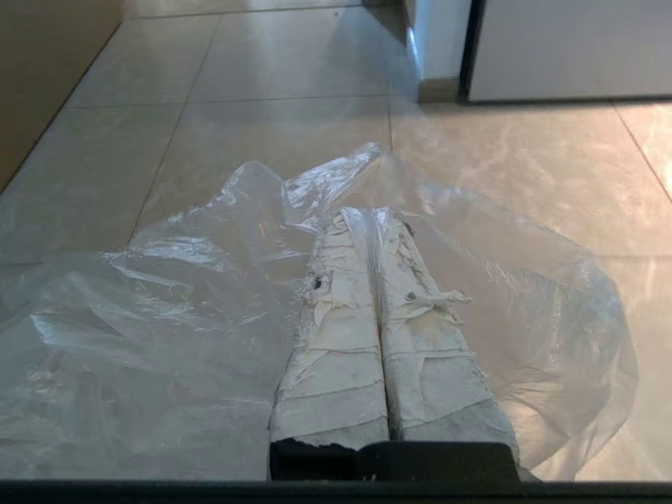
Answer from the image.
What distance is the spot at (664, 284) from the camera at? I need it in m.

0.884 metres

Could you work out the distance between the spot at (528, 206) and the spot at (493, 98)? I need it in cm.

39.2 centimetres

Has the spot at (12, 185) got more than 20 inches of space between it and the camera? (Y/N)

Y

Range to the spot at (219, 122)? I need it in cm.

130.1 centimetres

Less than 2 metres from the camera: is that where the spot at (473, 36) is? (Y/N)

Y

